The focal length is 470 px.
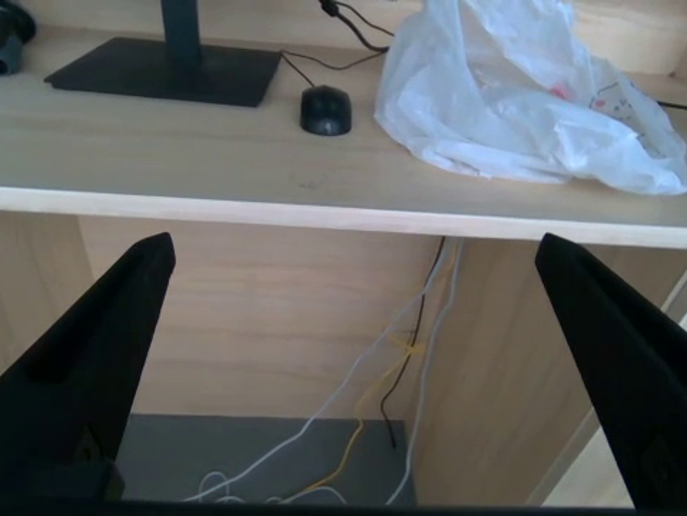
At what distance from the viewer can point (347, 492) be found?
113.9 centimetres

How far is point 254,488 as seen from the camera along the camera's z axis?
112.8 cm

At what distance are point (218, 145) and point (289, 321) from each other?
710mm

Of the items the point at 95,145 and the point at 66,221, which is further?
the point at 66,221

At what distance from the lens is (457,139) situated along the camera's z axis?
420mm

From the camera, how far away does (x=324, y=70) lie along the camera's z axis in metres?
0.635

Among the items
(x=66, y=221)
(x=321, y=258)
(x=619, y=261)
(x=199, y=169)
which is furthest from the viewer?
(x=321, y=258)

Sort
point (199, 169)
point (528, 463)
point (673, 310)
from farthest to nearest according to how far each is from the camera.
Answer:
1. point (528, 463)
2. point (673, 310)
3. point (199, 169)

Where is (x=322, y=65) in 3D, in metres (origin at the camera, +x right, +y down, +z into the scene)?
(-0.029, -0.264, 0.652)

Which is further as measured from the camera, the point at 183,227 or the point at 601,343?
the point at 183,227

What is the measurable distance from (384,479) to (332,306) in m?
0.469

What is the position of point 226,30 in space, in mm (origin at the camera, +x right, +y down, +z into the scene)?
(-178, -345, 717)

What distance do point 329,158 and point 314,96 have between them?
0.090 meters

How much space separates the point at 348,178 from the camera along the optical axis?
1.280 feet

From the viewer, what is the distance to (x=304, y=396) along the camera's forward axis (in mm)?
1250

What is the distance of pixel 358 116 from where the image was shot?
0.510m

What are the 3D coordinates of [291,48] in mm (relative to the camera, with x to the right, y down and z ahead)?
(-79, -315, 714)

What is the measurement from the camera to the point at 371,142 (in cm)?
45.8

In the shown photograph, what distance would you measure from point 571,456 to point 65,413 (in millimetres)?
642

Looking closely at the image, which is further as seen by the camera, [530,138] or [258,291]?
[258,291]

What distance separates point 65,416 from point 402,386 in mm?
1166

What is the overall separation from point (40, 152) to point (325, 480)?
1.026 meters

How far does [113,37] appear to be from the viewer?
619mm
